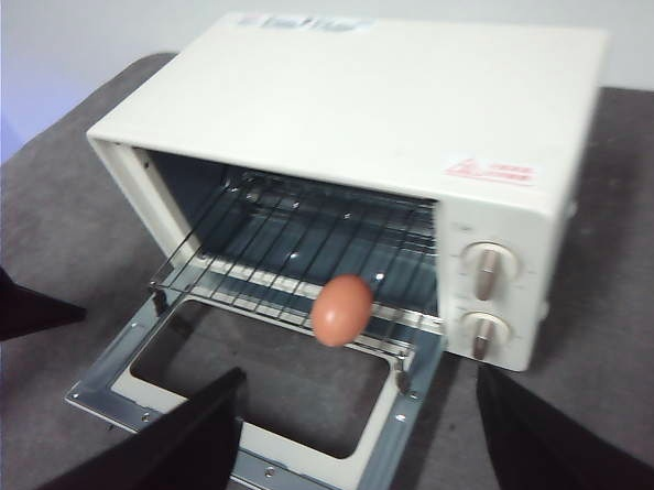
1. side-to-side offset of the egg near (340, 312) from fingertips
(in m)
left: 0.016 m
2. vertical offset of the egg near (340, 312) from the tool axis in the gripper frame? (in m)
down: 0.096 m
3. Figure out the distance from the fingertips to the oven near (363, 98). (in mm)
~284 mm
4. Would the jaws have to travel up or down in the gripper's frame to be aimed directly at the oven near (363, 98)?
up
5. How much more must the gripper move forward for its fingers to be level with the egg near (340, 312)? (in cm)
~22.8 cm
